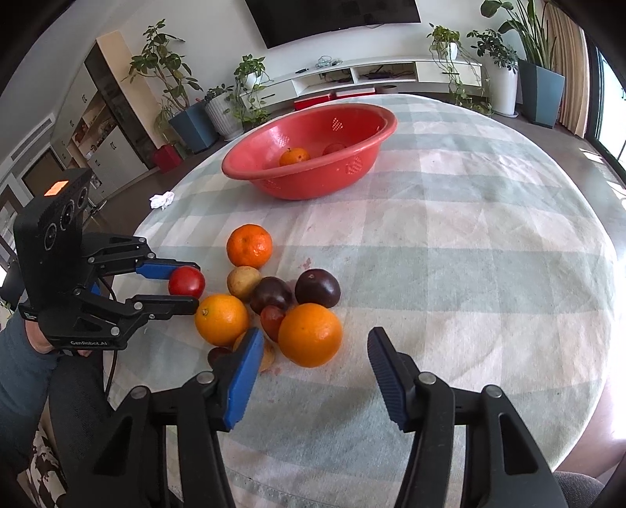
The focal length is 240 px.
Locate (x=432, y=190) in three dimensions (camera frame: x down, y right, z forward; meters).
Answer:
(-0.073, 0.108, 0.191)

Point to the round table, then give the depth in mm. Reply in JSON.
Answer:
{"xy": [488, 242], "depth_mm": 144}

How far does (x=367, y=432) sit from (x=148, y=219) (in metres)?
0.475

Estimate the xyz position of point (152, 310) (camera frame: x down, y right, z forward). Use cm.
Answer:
(2.9, -12.0, 14.8)

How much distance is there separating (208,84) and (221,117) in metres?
0.638

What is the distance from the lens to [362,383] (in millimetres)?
121

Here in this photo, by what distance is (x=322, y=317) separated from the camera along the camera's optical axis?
12.8 cm

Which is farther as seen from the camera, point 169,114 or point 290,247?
point 169,114

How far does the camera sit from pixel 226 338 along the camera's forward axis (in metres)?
0.143

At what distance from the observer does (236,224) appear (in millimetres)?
262

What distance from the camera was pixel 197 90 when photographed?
2007 millimetres

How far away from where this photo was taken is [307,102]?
1966 millimetres

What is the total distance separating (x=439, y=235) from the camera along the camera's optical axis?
0.529 feet

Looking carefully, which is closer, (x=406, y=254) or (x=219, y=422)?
(x=219, y=422)

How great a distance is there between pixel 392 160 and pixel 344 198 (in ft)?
0.264

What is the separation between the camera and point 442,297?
0.135 m

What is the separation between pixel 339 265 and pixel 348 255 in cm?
1.0

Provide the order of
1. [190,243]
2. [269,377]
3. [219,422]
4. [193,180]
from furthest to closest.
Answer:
[193,180]
[190,243]
[269,377]
[219,422]
